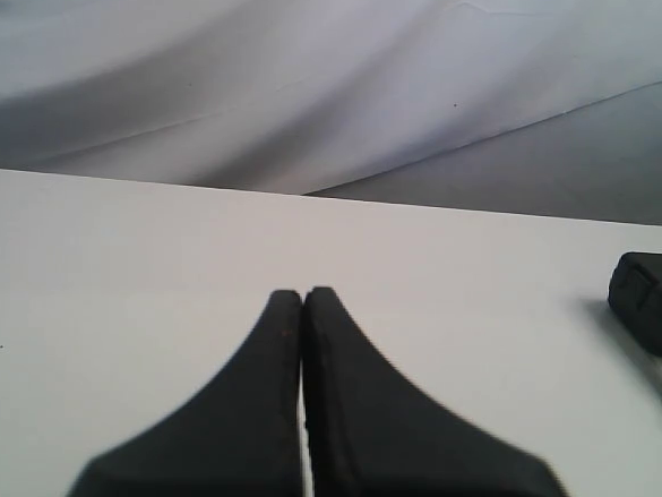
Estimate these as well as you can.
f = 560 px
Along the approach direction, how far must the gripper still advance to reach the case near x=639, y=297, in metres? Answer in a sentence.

In the pointing direction, the distance still to close between the jaws and the case near x=639, y=297 is 0.308 metres.

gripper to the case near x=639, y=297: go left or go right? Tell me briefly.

Measured against the claw, the case near x=639, y=297 lies right.

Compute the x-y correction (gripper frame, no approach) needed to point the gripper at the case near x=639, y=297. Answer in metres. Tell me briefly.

Go 0.281 metres right and 0.165 metres down.

